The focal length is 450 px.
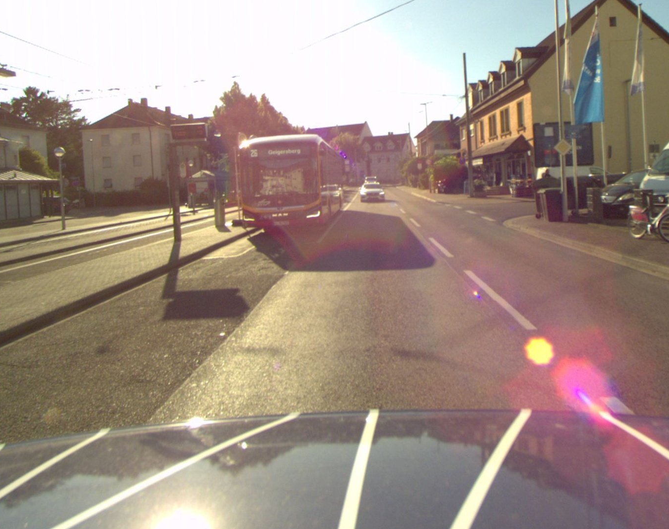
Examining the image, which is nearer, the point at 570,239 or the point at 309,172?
the point at 570,239

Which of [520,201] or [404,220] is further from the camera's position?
[520,201]

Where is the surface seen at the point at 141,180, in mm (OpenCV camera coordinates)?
(-24937, -11265, 60396)

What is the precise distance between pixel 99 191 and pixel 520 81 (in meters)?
44.1

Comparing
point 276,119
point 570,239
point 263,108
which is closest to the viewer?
point 570,239

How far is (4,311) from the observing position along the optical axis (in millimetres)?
6941

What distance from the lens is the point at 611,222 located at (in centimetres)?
1324

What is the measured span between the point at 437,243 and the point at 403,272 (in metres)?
3.80

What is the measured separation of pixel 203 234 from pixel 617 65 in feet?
88.4

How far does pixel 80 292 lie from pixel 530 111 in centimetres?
2699

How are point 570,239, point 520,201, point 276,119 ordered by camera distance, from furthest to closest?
point 276,119
point 520,201
point 570,239

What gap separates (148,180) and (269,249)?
5266 centimetres

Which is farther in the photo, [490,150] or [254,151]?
[490,150]

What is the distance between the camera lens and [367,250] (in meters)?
11.0

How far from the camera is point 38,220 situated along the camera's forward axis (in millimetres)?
31558

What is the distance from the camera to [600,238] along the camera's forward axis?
1055 cm

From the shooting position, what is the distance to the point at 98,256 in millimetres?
13033

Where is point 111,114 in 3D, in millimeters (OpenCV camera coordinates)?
(-29839, -20488, 61207)

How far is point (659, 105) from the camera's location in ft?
84.5

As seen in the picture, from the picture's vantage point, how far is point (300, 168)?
13943mm

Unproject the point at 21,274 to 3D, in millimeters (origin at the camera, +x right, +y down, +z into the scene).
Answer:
(-6900, 119, 10923)

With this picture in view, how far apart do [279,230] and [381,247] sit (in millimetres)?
6105

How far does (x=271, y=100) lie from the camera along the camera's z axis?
66.4m
